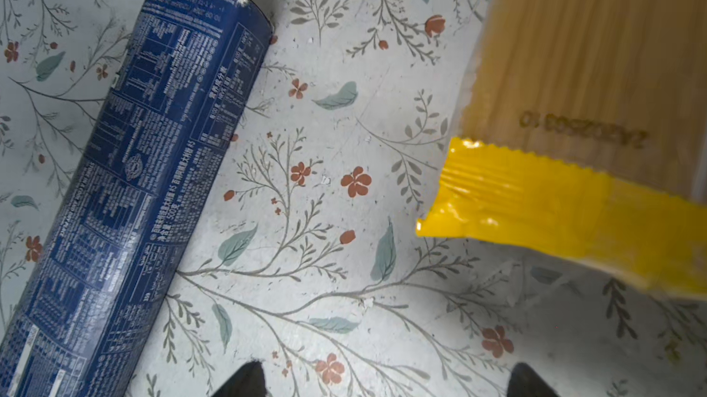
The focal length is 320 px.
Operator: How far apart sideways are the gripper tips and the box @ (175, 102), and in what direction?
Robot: left: 11.3 centimeters
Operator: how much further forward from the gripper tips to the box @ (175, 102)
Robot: 11.9 centimeters
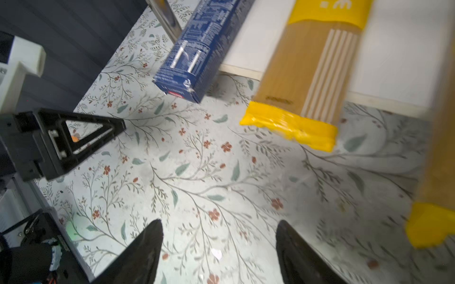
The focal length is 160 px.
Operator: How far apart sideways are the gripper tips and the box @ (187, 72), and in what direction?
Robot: left: 3.8 centimeters
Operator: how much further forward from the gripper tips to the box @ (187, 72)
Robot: 15.2 centimeters
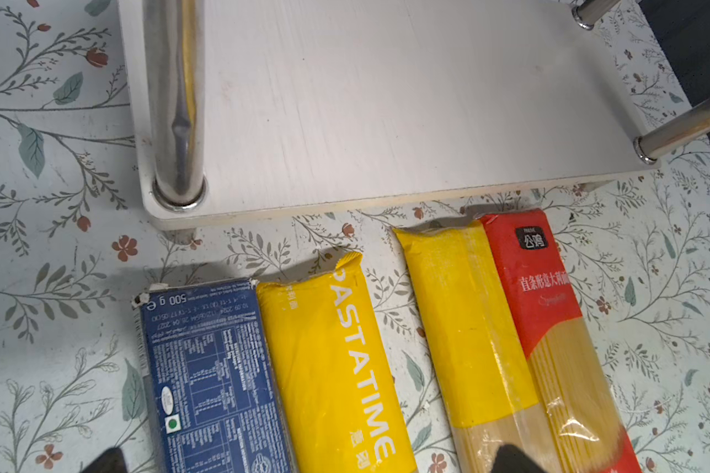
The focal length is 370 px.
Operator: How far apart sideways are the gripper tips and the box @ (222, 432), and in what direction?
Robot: left: 4.8 centimeters
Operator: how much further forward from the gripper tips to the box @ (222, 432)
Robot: 8.9 centimeters
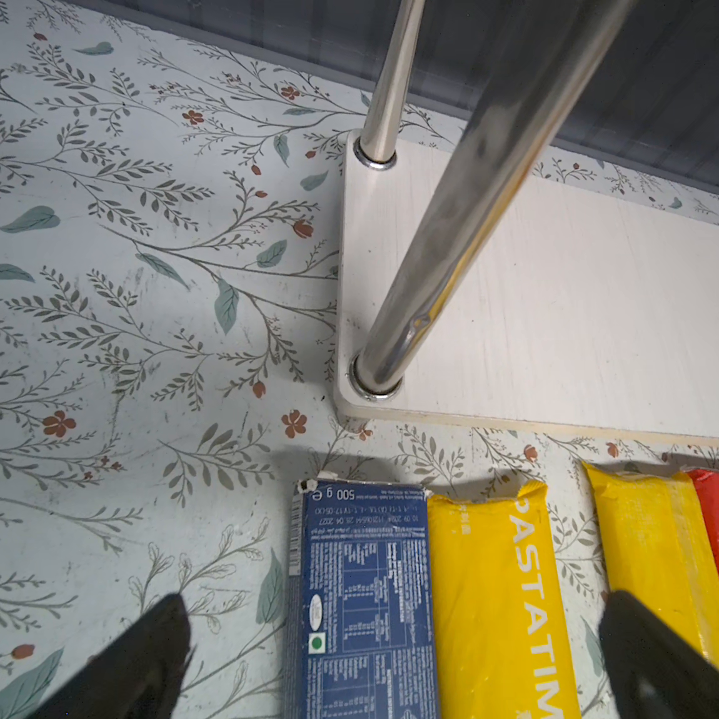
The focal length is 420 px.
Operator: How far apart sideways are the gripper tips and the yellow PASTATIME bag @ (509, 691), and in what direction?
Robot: right: 6.2 centimeters
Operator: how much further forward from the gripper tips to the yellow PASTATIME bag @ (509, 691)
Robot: 6.7 centimeters
